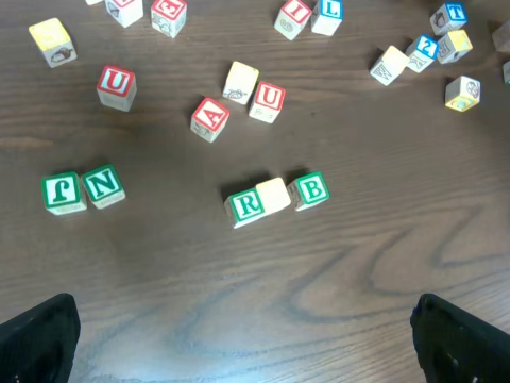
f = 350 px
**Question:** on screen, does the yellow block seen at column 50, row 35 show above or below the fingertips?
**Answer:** The yellow block seen at column 50, row 35 appears above the fingertips in the picture.

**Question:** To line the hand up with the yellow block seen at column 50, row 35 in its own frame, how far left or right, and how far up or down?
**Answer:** Move 192 mm to the left and 62 mm up.

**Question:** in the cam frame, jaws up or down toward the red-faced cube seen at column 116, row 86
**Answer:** Up, as the camera sees it.

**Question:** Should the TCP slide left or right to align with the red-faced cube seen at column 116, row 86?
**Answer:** I'd say left.

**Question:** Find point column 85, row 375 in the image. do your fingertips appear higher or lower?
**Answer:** In the image, the fingertips appear higher than point column 85, row 375.

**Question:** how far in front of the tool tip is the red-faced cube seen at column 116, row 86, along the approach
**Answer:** Close to 282 mm.

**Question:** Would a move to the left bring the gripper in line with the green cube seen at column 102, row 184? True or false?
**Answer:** True.

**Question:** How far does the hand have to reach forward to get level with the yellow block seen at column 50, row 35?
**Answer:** The yellow block seen at column 50, row 35: 303 mm.

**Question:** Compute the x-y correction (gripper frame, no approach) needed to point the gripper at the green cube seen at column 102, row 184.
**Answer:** To line the gripper up with the green cube seen at column 102, row 184 in its own frame, it should move 128 mm to the left and 61 mm down.

